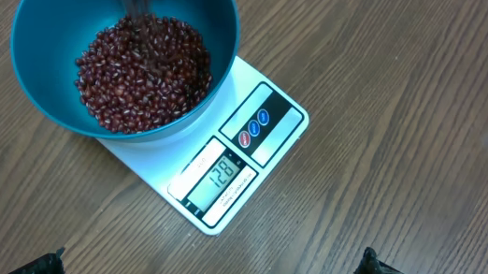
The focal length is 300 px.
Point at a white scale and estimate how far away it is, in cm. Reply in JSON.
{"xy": [206, 166], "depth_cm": 28.1}
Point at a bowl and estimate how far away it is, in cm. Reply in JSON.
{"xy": [58, 21], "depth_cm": 25.5}
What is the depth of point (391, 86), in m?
0.317
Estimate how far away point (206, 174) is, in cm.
28.0
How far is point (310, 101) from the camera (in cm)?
31.4
